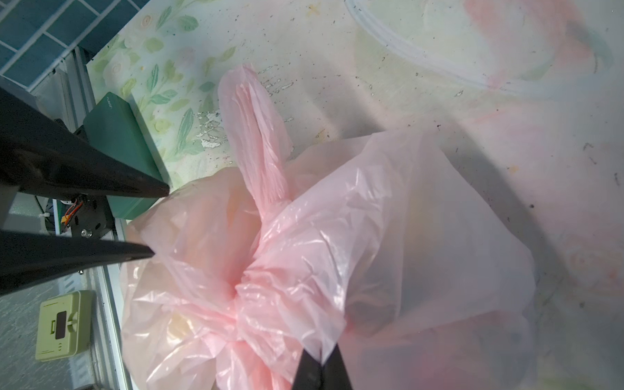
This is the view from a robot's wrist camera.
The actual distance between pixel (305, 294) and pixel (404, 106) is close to 22 centimeters.
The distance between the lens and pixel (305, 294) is 9 centimeters.
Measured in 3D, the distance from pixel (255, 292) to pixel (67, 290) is 42 centimeters.
